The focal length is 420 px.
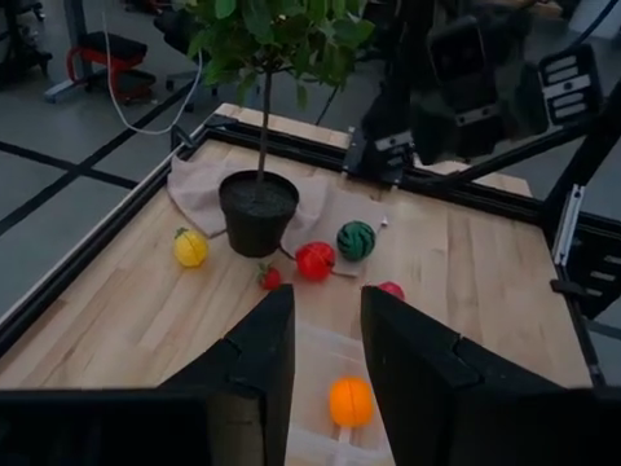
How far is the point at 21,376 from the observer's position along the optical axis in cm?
44.9

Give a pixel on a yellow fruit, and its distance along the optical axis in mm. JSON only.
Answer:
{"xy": [192, 246], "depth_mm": 601}

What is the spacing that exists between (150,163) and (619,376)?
7.754 feet

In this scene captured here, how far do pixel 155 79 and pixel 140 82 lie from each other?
123mm

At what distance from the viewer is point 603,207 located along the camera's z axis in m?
2.669

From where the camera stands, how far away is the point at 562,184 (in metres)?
0.819

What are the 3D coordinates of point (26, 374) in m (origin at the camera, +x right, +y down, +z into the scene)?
(-0.319, 0.159, 0.451)

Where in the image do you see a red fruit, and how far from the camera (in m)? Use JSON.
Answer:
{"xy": [315, 259], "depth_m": 0.616}

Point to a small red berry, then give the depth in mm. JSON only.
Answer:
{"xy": [271, 275], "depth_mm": 603}

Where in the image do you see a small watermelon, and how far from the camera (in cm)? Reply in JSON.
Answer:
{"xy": [356, 240], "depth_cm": 65.4}

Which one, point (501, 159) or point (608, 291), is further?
point (608, 291)

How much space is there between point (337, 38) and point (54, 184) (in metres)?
1.993

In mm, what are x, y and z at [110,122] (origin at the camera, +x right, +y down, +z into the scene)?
(-1218, -673, 2494)

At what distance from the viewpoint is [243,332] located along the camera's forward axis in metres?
0.077

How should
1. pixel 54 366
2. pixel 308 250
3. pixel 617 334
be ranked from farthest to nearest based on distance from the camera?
pixel 617 334 → pixel 308 250 → pixel 54 366

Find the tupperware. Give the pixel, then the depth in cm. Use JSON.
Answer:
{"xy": [320, 387], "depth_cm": 51.0}

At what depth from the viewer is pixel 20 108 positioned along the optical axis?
96.00 inches

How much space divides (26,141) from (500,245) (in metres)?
2.410

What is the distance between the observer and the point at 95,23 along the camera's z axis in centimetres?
277.6

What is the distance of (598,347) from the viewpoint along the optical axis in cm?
181.5

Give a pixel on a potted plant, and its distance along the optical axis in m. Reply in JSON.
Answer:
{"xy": [258, 212], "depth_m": 0.609}

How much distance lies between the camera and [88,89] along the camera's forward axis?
2754 millimetres

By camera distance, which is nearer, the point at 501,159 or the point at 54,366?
the point at 54,366
